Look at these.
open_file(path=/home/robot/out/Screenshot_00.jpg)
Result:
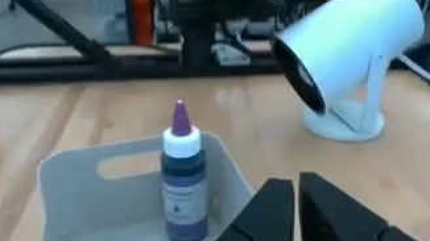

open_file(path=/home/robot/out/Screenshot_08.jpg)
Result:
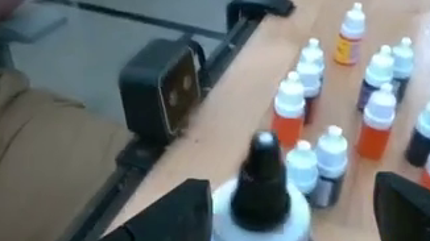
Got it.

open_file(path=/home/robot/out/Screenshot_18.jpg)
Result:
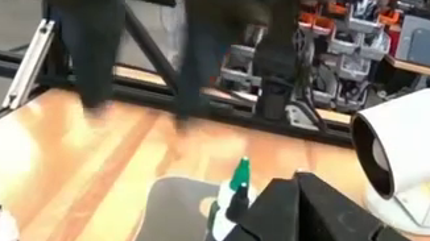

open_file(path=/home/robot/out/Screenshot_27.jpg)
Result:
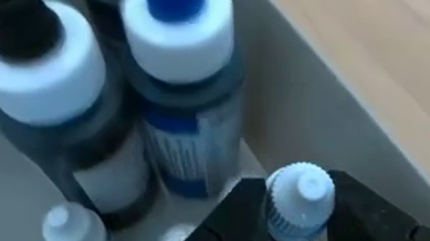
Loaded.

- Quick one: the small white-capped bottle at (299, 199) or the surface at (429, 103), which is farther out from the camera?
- The surface at (429, 103).
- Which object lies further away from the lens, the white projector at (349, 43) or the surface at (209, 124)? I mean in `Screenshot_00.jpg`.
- The surface at (209, 124).
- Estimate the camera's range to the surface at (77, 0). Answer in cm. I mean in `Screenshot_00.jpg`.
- 374.3 centimetres.
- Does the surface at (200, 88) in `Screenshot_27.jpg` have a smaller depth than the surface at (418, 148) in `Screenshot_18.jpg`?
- Yes.
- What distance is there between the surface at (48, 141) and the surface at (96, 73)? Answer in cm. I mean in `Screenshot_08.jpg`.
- 122.4 centimetres.
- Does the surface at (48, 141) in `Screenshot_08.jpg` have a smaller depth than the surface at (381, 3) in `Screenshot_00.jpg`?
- No.
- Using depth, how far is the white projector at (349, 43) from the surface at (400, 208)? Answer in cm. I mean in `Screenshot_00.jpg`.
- 17.6 centimetres.
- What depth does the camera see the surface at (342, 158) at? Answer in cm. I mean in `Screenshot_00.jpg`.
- 46.6 centimetres.
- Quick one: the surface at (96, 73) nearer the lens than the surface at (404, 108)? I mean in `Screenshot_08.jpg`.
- No.
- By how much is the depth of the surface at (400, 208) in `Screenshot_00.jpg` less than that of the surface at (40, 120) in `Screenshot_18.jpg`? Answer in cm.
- 20.5 centimetres.
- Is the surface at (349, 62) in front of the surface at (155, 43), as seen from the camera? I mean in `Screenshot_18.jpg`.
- No.
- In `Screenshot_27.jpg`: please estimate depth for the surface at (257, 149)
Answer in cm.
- 18.6 centimetres.
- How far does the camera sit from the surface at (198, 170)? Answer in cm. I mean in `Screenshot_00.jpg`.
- 32.4 centimetres.
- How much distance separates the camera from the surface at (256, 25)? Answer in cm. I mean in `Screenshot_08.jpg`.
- 38.5 centimetres.
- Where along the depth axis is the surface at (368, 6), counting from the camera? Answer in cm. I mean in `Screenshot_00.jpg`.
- 44.7 centimetres.
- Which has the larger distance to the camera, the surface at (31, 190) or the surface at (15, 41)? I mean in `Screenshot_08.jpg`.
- The surface at (15, 41).
